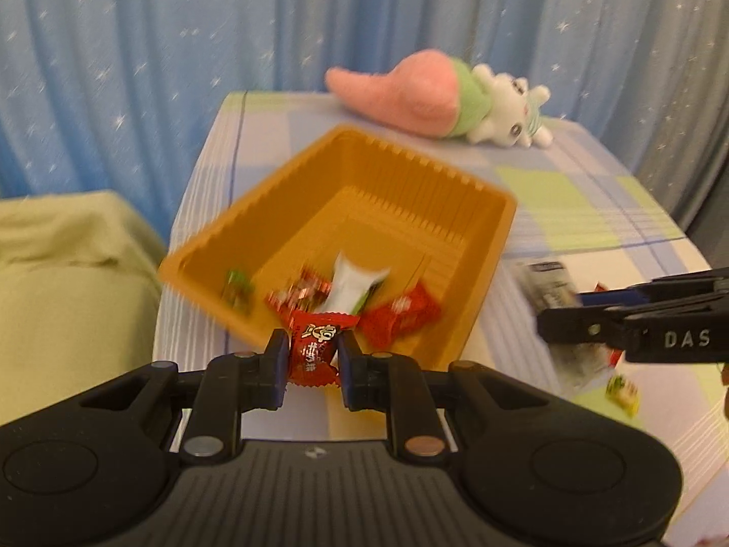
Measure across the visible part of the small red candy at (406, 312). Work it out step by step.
Real span ≈ 6.2 cm
Edges: (366, 336), (432, 297)
Span in pixels = sqrt((432 - 366)^2 + (336 - 297)^2) = 77 px
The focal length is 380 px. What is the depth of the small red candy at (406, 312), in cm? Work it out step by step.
Depth = focal length * real span / span in pixels = 380 * 6.2 / 77 = 30.6 cm
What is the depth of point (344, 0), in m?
0.599
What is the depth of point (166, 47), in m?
0.622
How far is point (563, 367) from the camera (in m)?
0.279
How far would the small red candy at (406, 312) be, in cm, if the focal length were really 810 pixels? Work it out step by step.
Depth = focal length * real span / span in pixels = 810 * 6.2 / 77 = 65.2 cm
